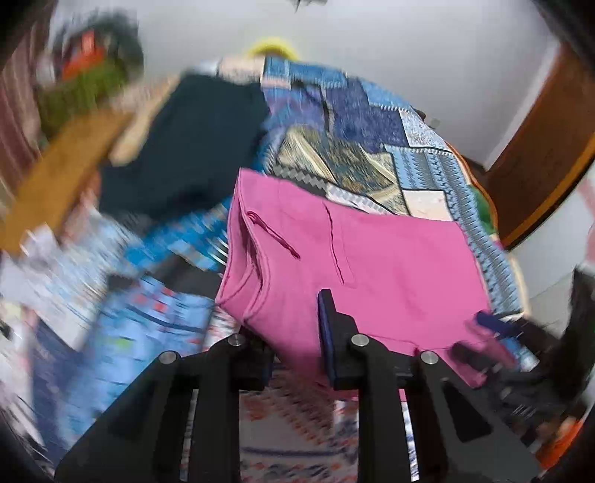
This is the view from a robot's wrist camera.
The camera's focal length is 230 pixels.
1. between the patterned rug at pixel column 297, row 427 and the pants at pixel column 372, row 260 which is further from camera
pants
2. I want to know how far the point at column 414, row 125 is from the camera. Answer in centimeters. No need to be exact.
48
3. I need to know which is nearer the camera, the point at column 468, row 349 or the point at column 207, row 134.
point at column 468, row 349
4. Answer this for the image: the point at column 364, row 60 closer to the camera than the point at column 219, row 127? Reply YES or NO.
NO
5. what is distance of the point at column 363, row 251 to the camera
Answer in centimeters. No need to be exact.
20
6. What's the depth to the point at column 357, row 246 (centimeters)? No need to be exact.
20
